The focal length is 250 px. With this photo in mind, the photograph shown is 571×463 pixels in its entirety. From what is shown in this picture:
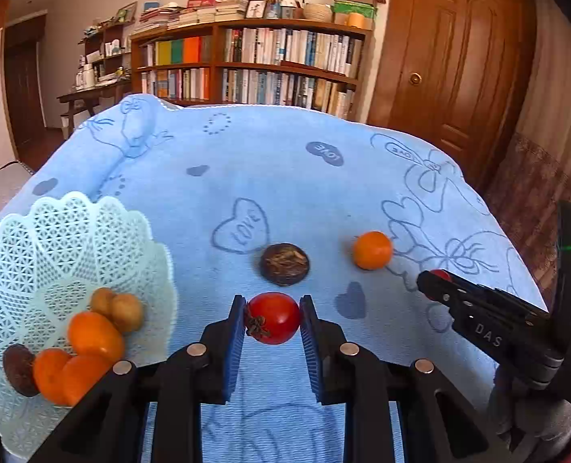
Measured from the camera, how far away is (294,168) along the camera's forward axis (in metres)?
0.35

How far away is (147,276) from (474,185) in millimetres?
1570

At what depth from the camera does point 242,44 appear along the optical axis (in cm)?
107.4

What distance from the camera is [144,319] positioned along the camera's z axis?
142 millimetres

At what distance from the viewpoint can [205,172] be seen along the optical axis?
309 millimetres

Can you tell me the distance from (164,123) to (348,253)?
0.41 meters

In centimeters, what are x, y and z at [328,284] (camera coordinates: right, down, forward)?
(3.8, 4.7, 21.5)

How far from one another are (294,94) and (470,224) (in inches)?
44.23

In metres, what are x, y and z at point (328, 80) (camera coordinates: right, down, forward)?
(0.218, -0.742, 1.047)

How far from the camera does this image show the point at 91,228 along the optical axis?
0.568ft

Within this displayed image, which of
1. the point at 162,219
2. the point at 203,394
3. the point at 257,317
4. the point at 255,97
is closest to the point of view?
the point at 203,394

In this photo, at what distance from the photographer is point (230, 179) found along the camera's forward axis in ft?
1.00

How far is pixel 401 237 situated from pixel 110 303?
29.9cm

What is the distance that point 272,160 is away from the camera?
35.7 cm

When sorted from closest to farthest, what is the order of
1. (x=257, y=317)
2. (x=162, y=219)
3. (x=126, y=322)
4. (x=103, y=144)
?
(x=257, y=317)
(x=126, y=322)
(x=162, y=219)
(x=103, y=144)

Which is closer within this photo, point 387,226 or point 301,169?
point 387,226

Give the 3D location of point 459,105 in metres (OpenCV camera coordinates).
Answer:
(0.938, -0.678, 0.955)

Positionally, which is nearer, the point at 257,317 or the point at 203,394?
the point at 203,394

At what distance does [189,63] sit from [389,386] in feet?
5.68

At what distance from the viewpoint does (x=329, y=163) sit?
1.247 ft

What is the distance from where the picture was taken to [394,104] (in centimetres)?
113.5

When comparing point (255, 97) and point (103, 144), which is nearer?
point (103, 144)

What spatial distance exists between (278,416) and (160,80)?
1942 mm
